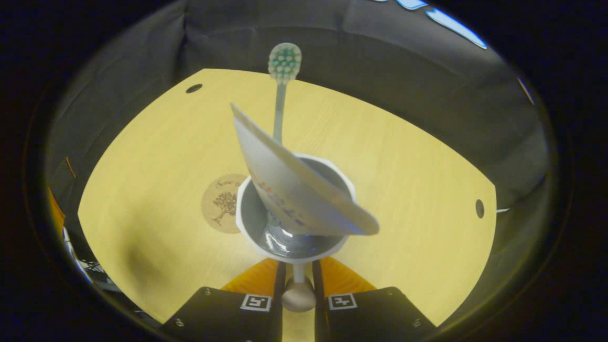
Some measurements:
Estimate the distance from the camera to the white cup at (242, 215). Tell me briefly. -> The depth is 9.5 cm.
Estimate the distance from the camera to the point at (383, 130). Tell me briefly. -> The depth is 30.4 cm.
Estimate the distance from the camera to the point at (383, 70). Tell me briefly. -> The depth is 30.9 cm.
Estimate the distance from the camera to the point at (383, 217). Tell me briefly. -> The depth is 21.4 cm.
Estimate the distance from the camera to the point at (363, 245). Tell me briefly. -> The depth is 19.3 cm.
Estimate the distance from the camera to the point at (376, 121). Tell me briefly. -> The depth is 31.9 cm.
